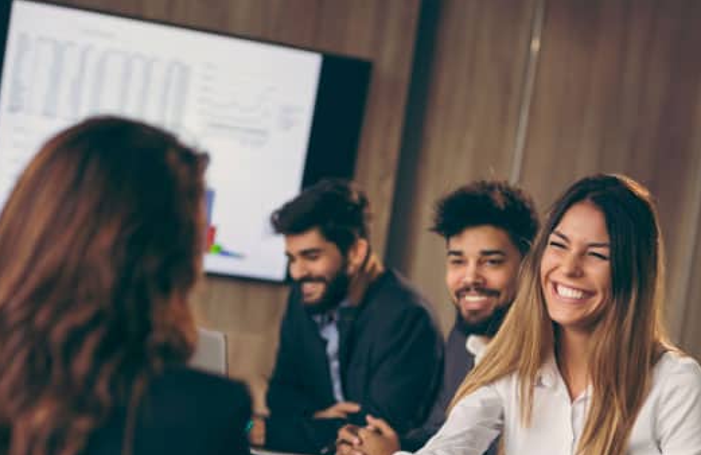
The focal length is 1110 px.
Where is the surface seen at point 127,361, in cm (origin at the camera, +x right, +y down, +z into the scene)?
(-23, 14, 114)

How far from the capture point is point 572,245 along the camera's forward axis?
6.81ft

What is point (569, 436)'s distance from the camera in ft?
6.86

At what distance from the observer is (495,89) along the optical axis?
4.65m

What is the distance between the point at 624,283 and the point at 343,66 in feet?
8.58

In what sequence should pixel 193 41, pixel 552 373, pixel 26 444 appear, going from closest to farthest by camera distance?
1. pixel 26 444
2. pixel 552 373
3. pixel 193 41

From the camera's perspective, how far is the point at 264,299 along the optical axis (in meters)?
4.50

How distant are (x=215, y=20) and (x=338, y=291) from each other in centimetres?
137

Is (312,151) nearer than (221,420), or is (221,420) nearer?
(221,420)

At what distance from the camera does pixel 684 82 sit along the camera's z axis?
483cm

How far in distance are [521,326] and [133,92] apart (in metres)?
2.49

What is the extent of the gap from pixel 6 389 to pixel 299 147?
3.38 metres

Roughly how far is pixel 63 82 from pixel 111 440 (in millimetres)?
3271

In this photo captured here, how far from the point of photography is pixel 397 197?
468 cm

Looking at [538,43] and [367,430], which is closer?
[367,430]

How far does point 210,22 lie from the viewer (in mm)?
4354

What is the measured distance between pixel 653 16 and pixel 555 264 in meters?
2.99

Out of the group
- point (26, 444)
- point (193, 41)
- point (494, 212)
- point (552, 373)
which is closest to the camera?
point (26, 444)

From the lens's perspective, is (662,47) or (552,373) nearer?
(552,373)

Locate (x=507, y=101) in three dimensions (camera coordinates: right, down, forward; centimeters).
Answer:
(66, -53, 466)

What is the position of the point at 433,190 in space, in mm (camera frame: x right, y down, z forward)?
(346, -153, 4607)

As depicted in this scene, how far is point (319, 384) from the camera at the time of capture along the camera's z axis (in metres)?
3.63

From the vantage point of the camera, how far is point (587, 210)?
2.08 m
